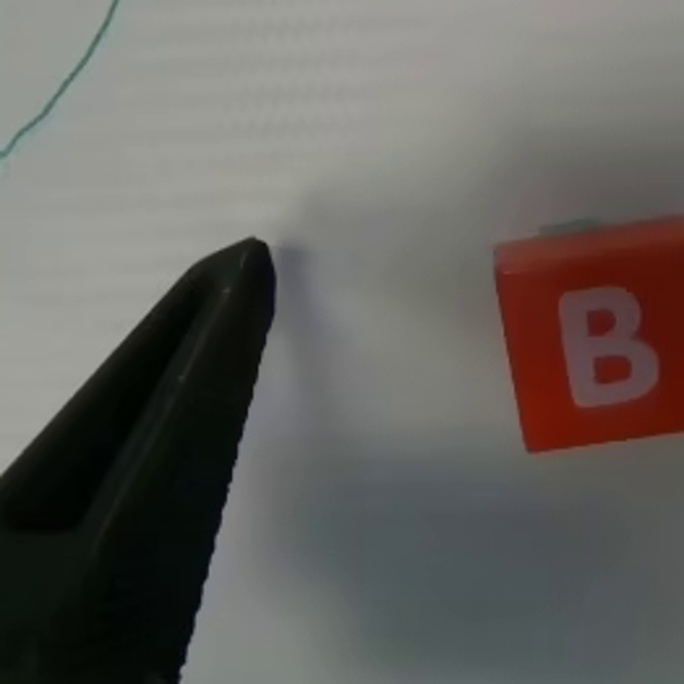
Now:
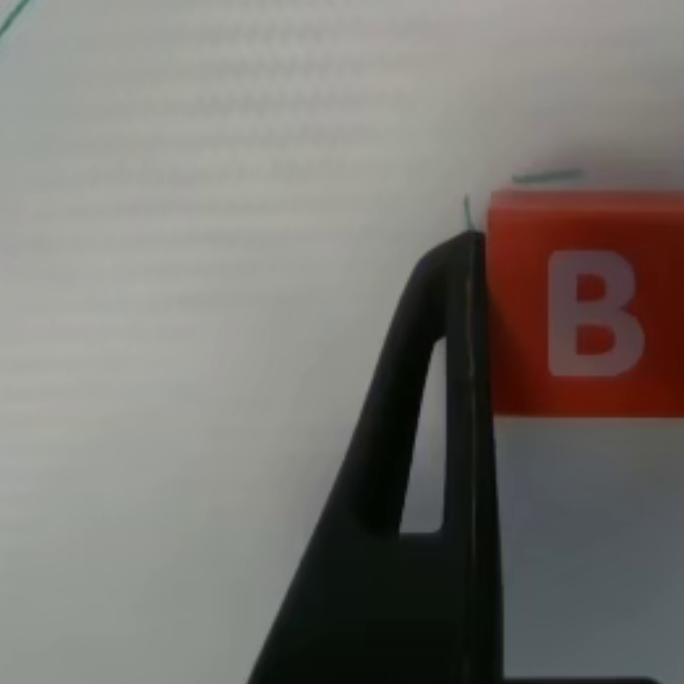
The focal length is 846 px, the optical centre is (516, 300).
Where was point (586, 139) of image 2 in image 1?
[578, 180]
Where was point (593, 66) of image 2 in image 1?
[582, 116]
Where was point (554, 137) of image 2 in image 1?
[550, 178]
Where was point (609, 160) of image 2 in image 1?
[599, 197]
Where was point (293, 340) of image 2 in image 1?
[319, 367]
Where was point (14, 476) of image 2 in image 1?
hidden
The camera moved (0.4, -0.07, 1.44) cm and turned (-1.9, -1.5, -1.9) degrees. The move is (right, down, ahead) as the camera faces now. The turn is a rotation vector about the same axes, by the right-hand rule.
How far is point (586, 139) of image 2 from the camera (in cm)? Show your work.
In image 1: (578, 180)
Lens distortion: small
With the camera's turn undone = (578, 180) rotated by (1.9, 1.5, 1.9) degrees = (605, 153)
Disparity in x = 605 - 586 = 19 px
Pixels from centre = 605 - 516 = 89 px
Depth = (focal length * move right - pixels from centre * move ahead) / disparity = (846 * 0.4 - 89 * 1.44) / 19 = (338.4 - 128.16) / 19 = 210.24 / 19 = 11.1 cm
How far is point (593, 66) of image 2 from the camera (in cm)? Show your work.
In image 1: (582, 116)
Lens distortion: small
With the camera's turn undone = (582, 116) rotated by (1.9, 1.5, 1.9) degrees = (612, 89)
Disparity in y = 89 - 66 = 23 px
Pixels from centre = 89 - 300 = -211 px
Depth = (focal length * move down - pixels from centre * move ahead) / disparity = (846 * (-0.07) - (-211) * 1.44) / 23 = (-59.22 - (-303.84)) / 23 = 244.62 / 23 = 10.6 cm
